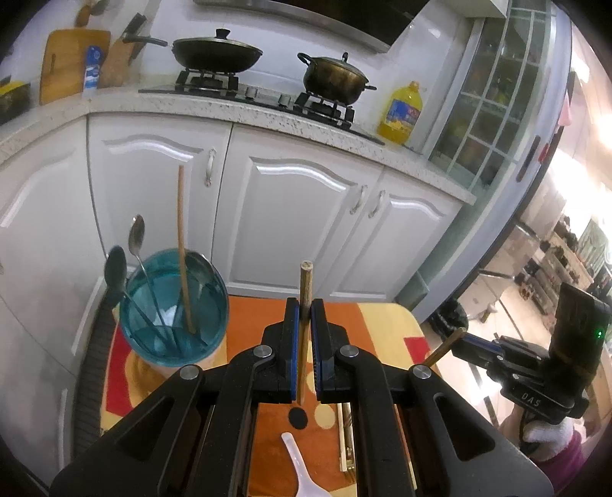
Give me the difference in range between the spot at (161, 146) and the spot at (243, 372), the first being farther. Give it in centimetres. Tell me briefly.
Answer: The gap is 42.6cm.
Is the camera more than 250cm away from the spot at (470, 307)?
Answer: no
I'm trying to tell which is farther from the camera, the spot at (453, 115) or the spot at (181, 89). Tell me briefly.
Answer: Probably the spot at (453, 115).
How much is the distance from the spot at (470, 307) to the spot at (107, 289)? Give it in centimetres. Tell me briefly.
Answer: 235.3cm
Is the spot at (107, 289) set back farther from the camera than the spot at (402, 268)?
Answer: no
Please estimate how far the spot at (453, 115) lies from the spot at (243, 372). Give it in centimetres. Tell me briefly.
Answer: Estimated: 133.9cm.
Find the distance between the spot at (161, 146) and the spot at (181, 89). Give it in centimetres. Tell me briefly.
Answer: It's about 21.9cm.
